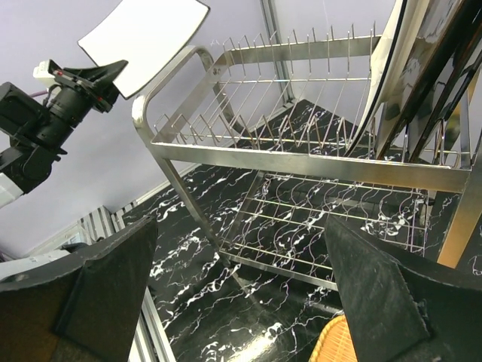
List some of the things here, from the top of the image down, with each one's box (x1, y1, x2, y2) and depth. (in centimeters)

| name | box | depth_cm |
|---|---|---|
| metal dish rack | [133, 28, 482, 290] | 98.0 |
| yellow woven basket | [310, 315, 357, 362] | 47.4 |

